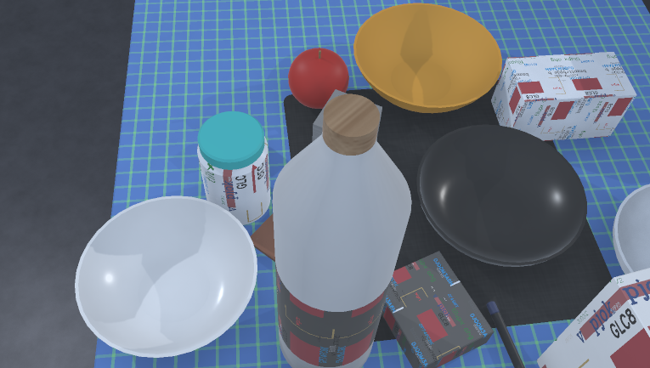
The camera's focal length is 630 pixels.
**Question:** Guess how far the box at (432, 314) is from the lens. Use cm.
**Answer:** ~57.5 centimetres

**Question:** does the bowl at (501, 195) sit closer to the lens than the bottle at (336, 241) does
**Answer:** nope

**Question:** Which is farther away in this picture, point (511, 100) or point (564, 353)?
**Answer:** point (511, 100)

